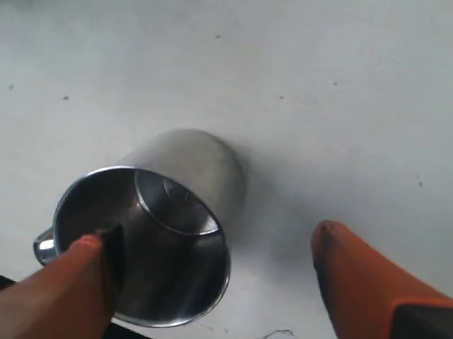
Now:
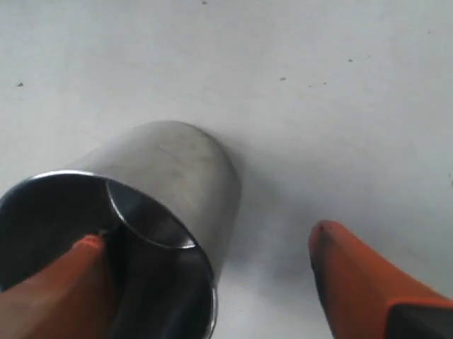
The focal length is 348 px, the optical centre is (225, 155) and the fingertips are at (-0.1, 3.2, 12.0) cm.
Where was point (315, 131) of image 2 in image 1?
[307, 139]
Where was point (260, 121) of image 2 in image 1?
[263, 131]
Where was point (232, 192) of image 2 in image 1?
[240, 188]
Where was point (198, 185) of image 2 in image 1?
[215, 180]
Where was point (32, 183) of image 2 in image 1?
[87, 179]
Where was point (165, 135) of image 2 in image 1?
[187, 139]
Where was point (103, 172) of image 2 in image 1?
[142, 166]
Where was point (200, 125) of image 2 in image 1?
[215, 133]
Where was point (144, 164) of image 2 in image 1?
[174, 161]
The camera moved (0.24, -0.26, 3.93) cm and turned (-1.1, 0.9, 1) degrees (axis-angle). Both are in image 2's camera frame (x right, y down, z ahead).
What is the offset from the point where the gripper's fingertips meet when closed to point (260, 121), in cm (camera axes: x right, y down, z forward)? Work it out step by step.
Match in image 1: (263, 131)
Lens distortion: small
With the camera's turn undone = (263, 131) rotated by (1.1, -0.9, -1) degrees = (257, 124)
Disparity in x = 257 - 260 = -3 px, too small to triangulate
Depth: about 17.2 cm
Right of the camera = (x - centre x) * depth / focal length = (260 - 225) * 17.2 / 348 = 1.7 cm
Down from the camera = (y - centre y) * depth / focal length = (121 - 155) * 17.2 / 348 = -1.7 cm
Offset = (right, down, depth) - fingertips = (1.7, -1.7, 17.2) - (-0.1, 3.2, 12.0) = (1.8, -4.9, 5.2) cm
Would closing now pinch that exact spot? no
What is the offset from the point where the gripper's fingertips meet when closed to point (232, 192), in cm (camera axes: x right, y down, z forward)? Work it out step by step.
Match in image 1: (240, 188)
Lens distortion: small
With the camera's turn undone = (240, 188) rotated by (1.1, -0.9, -1) degrees = (235, 181)
Disparity in y = 181 - 192 = -11 px
Pixels from centre = 181 - 155 = 26 px
Depth = (focal length * move down - pixels from centre * move ahead) / disparity = (348 * (-0.26) - 26 * 3.93) / (-11) = (-90.48 - 102.18) / (-11) = -192.66 / (-11) = 17.5 cm
Right of the camera = (x - centre x) * depth / focal length = (232 - 225) * 17.5 / 348 = 0.4 cm
Down from the camera = (y - centre y) * depth / focal length = (192 - 155) * 17.5 / 348 = 1.9 cm
Offset = (right, down, depth) - fingertips = (0.4, 1.9, 17.5) - (-0.1, 3.2, 12.0) = (0.5, -1.3, 5.5) cm
Would closing now pinch that exact spot? no
